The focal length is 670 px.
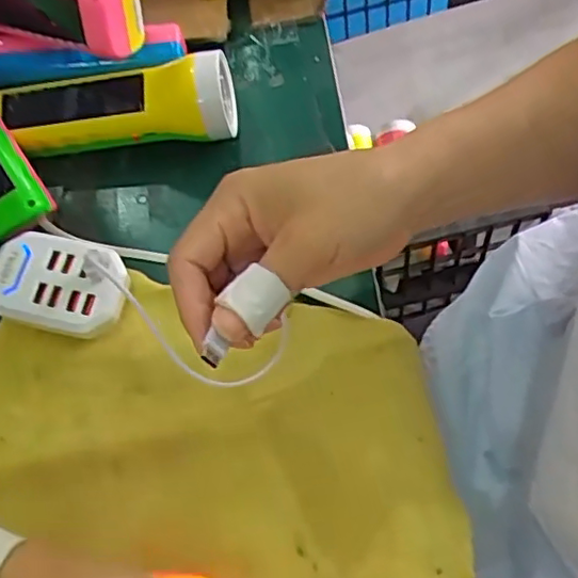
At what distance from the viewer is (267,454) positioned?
0.344 meters

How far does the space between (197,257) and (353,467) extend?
0.140m

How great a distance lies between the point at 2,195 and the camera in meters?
0.388

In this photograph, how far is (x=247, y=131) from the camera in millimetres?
439

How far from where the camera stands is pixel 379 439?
34.7 centimetres

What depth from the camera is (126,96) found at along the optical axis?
16.78 inches

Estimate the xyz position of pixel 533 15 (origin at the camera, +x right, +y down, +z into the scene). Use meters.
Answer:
(0.330, -0.369, 0.901)

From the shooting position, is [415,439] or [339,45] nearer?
[415,439]

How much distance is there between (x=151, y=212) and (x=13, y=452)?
166 millimetres

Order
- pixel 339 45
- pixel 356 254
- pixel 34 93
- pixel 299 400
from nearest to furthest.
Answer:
pixel 356 254 < pixel 299 400 < pixel 34 93 < pixel 339 45

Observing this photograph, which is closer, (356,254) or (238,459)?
(356,254)

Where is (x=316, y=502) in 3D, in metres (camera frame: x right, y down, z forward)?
(0.014, 0.107, 0.332)

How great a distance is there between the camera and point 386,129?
0.804 m

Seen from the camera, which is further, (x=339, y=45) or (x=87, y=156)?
(x=339, y=45)

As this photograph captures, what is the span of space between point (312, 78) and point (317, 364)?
0.682 ft

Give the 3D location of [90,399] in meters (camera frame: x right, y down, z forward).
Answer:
(-0.109, 0.061, 0.366)

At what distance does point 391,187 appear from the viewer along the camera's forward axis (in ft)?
0.913

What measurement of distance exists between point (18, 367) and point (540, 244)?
356 mm

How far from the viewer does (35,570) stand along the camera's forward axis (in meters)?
0.247

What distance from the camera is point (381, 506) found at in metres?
0.331

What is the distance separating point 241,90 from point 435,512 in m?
0.299

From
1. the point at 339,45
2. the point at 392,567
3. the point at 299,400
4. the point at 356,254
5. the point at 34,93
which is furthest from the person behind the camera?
the point at 339,45

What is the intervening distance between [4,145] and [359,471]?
0.278 m
